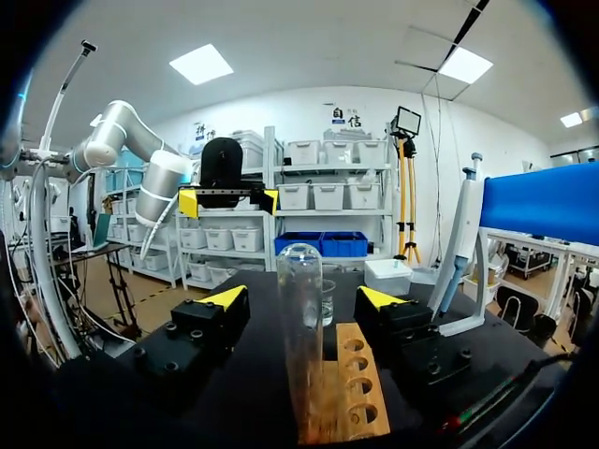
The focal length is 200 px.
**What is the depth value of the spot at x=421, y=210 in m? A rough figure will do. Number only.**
2.1

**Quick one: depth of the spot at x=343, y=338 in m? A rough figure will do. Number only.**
0.2

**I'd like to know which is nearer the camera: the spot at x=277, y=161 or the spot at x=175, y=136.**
spot at x=277, y=161

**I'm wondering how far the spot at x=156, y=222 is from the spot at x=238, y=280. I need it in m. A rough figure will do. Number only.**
0.3

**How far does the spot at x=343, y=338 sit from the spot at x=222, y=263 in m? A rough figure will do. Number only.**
2.2

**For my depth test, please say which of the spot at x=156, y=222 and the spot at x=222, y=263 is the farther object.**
spot at x=222, y=263

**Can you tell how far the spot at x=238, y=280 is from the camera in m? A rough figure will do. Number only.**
0.6

